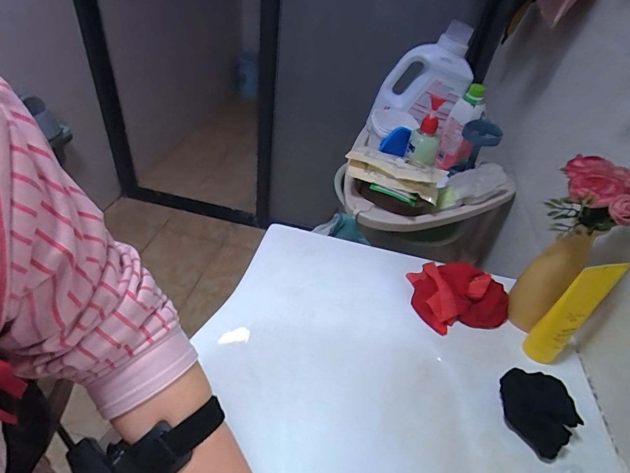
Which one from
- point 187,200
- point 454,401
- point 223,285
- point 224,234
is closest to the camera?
point 454,401

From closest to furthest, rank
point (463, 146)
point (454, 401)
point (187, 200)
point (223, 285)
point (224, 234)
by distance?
point (454, 401), point (463, 146), point (223, 285), point (224, 234), point (187, 200)

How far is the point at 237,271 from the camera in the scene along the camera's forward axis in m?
1.609

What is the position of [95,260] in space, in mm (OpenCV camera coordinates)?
(-139, 15, 249)

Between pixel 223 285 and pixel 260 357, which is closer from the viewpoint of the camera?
pixel 260 357

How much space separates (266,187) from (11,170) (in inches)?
71.48

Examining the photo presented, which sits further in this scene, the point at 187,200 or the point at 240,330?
the point at 187,200

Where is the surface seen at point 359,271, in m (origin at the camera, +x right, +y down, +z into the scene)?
(0.066, 0.051, 0.563)

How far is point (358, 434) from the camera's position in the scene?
1.453 ft

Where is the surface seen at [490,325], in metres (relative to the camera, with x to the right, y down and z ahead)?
(0.234, 0.117, 0.504)

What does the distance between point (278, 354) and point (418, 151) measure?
0.489 m

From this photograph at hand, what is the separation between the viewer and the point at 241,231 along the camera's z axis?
6.247 ft

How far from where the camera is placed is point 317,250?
587 millimetres

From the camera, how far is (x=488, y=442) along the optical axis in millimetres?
396

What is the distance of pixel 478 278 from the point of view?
1.683 feet

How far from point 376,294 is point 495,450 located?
0.224m

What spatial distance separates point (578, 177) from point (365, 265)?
287 millimetres

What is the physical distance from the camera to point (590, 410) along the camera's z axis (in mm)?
428

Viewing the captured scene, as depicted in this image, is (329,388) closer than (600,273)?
No

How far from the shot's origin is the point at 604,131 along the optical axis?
0.623m

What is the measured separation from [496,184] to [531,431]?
48.3 centimetres

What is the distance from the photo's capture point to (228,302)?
1.631 feet

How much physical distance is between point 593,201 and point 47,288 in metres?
0.453
